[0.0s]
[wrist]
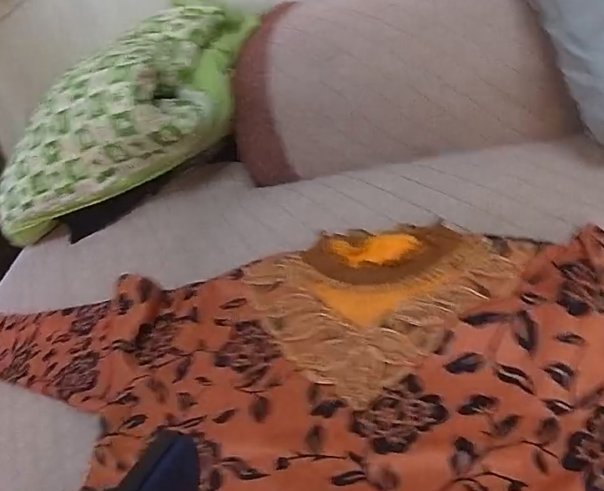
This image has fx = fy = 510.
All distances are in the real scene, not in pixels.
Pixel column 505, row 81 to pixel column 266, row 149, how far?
0.349 metres
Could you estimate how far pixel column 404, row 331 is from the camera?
0.385 metres
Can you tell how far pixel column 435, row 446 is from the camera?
0.304 metres
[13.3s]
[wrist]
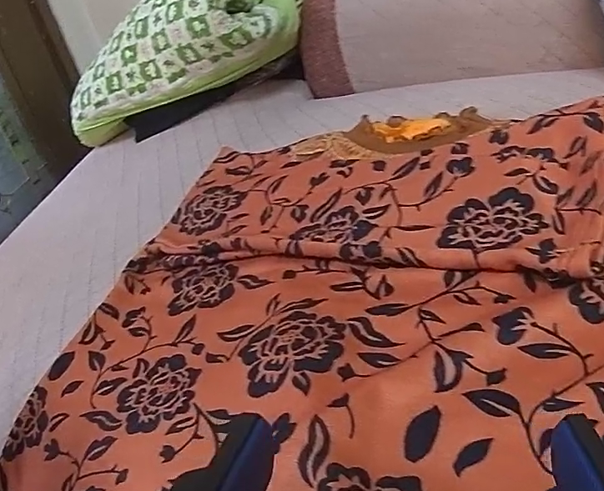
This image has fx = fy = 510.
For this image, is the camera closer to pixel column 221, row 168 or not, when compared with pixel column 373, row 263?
No
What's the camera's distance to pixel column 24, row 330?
0.528 metres
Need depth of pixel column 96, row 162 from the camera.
0.955 metres
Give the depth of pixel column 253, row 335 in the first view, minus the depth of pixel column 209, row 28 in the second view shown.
-0.268 metres
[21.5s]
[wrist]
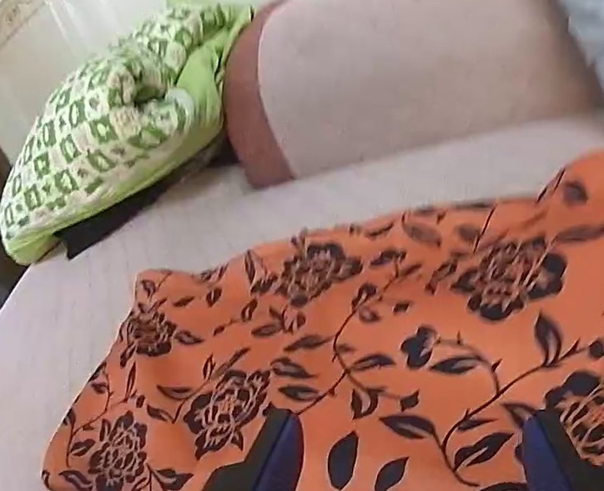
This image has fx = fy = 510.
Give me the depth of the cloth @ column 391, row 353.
0.314 metres
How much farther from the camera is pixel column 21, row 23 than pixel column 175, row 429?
0.747 metres
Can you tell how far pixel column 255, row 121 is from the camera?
0.694 metres
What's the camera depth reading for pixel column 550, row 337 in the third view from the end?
0.319 metres
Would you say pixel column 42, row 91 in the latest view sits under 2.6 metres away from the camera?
Yes
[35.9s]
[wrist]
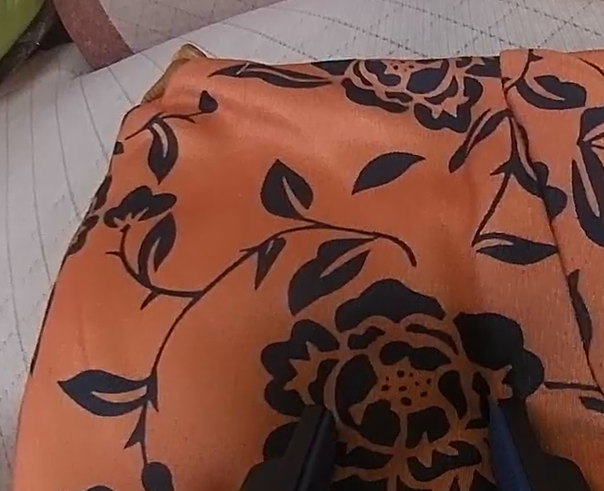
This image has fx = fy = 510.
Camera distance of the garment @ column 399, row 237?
0.145 metres
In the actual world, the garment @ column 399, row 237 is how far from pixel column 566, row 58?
0.081 metres
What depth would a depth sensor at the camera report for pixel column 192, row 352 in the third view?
0.416 metres
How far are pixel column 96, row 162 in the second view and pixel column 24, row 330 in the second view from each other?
0.504 metres
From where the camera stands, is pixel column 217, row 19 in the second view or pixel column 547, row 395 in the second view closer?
Pixel column 547, row 395 in the second view
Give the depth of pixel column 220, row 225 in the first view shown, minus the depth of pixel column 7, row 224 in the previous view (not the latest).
-0.142 metres
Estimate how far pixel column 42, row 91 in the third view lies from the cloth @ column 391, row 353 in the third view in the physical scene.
1.263 metres
